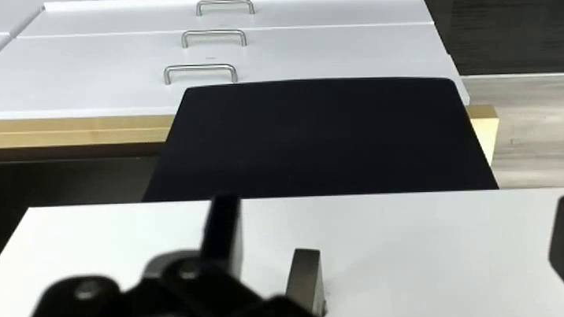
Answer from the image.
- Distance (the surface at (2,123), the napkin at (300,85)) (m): not in this picture
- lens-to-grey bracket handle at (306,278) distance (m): 0.23
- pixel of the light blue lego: no light blue lego visible
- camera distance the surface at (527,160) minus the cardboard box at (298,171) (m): no cardboard box in view
